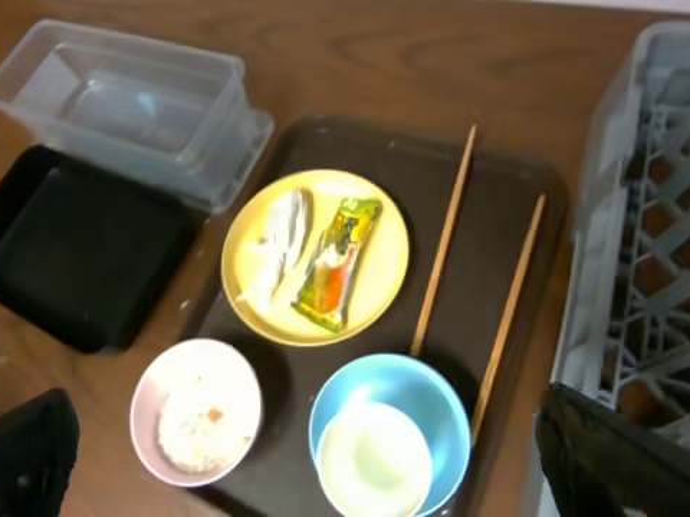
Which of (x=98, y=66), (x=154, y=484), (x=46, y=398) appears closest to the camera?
(x=46, y=398)

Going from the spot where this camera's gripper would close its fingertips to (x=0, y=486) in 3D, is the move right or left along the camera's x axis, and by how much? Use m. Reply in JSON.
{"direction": "left", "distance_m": 0.045}

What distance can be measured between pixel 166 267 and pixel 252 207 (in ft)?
0.362

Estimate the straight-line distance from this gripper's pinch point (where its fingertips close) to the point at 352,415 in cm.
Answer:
24.7

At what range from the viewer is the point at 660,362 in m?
0.374

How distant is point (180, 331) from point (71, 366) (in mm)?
127

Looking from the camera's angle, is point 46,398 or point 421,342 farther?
point 421,342

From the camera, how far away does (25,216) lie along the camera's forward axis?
21.71 inches

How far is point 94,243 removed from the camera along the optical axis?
0.519 metres

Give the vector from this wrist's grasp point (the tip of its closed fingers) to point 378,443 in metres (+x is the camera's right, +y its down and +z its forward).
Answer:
(0.032, 0.092, 0.228)

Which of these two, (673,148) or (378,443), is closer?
(378,443)

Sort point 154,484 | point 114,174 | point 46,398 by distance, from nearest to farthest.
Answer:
point 46,398 → point 154,484 → point 114,174

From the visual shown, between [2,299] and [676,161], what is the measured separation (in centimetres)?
70.6

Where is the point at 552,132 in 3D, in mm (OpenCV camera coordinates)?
(208, -128, 493)

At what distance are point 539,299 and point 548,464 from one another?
35.3cm

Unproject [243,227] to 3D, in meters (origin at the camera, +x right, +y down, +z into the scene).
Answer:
(-0.108, -0.033, 0.484)

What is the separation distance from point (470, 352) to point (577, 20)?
1.306ft

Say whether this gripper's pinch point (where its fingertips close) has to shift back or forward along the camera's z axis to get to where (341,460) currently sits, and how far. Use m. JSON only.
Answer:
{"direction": "forward", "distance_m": 0.226}

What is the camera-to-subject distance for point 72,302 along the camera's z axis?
1.617ft

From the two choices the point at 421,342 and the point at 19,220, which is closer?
the point at 421,342

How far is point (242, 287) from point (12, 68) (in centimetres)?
39.9

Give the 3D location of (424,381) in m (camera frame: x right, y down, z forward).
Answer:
(0.061, 0.096, 0.373)

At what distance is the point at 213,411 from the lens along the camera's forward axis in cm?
41.8

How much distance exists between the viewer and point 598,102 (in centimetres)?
47.2

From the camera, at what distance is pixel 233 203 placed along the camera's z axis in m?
0.514

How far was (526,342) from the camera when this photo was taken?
0.414 meters

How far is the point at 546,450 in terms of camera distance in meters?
0.097
